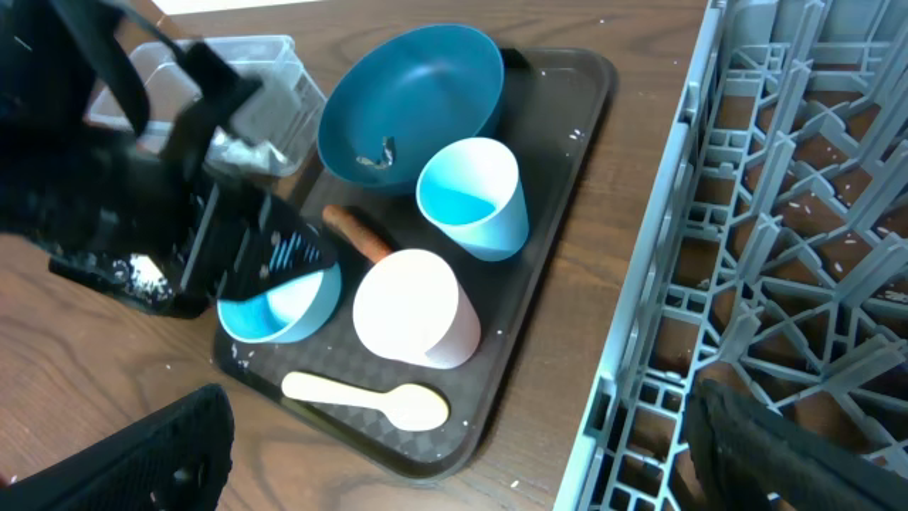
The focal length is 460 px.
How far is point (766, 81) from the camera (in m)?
0.35
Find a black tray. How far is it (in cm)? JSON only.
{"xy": [559, 80], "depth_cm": 44.7}
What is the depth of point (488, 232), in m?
0.33
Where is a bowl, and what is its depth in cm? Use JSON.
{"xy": [414, 100], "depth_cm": 50.4}
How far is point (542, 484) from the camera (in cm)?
30.7
